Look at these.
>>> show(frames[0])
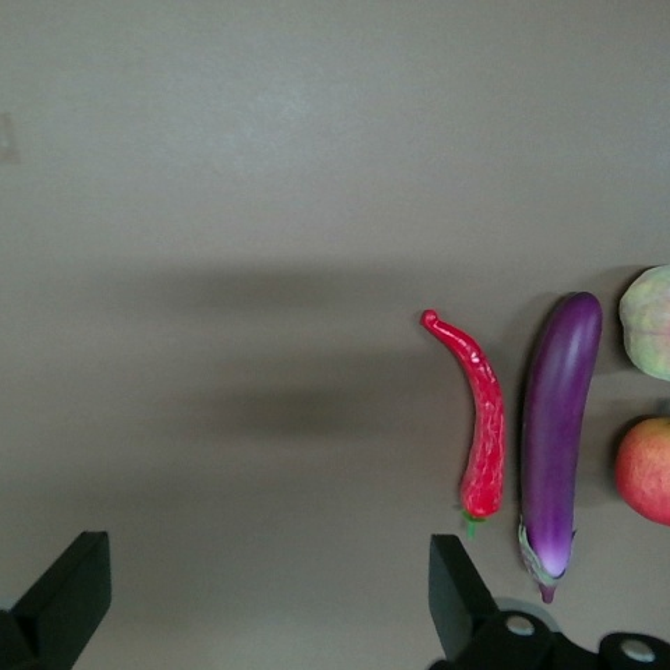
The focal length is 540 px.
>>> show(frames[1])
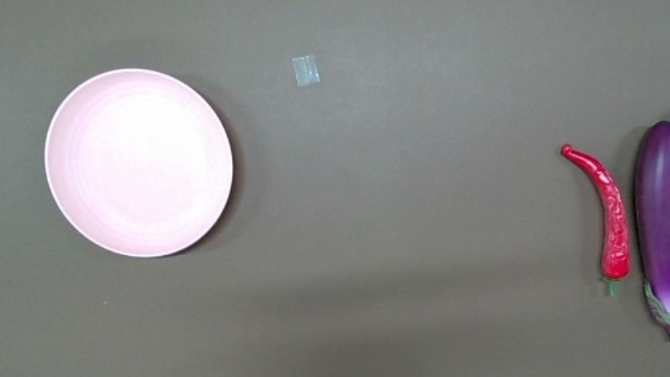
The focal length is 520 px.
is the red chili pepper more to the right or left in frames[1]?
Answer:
right
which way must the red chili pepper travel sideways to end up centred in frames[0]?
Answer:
left
